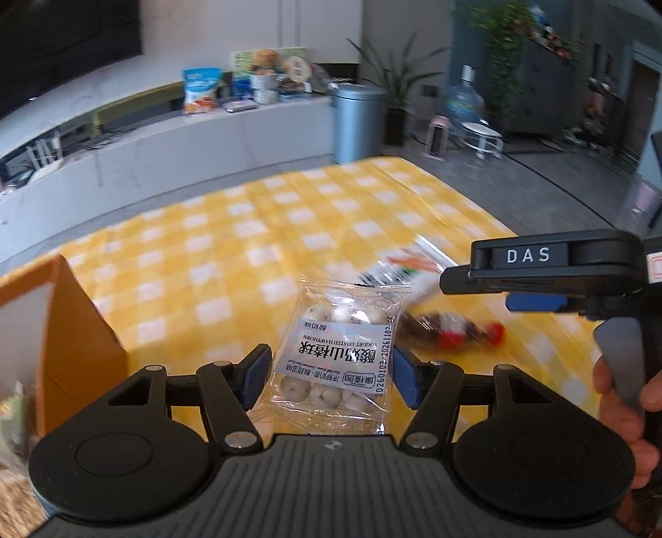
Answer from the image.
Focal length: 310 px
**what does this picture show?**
it shows a black gripper holding a clear packet of round snacks over a table in a home-like room.

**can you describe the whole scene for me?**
a black gripper is holding a clear plastic packet of round whitish snacks above a table with a checked cloth, and a hand holds another black device marked "das" on the right. a couple more snack packets lie on the table, and an open box sits at the left edge. behind it is a living space with a wall-mounted screen, a white ledge with various items on it, a bin and some plants.

**how far is it the spot at (493, 80) to the orange cardboard box located at (79, 331)
No need to be exact.**
Roughly 2619 mm in a straight line.

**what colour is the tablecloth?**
it's yellow and white.

